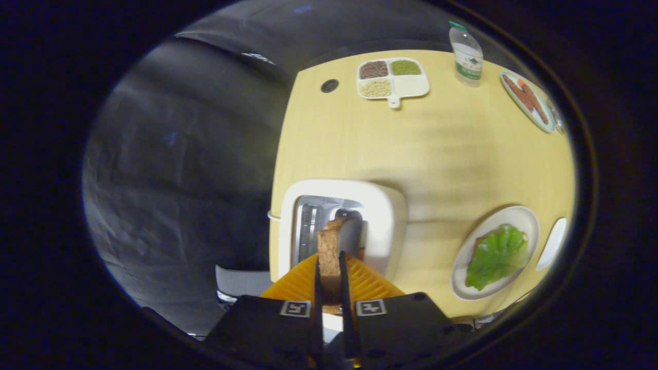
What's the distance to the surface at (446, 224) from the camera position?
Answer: 9in
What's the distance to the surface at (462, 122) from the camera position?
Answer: 9in
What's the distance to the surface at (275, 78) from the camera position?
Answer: 19in
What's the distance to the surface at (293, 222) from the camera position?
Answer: 7in
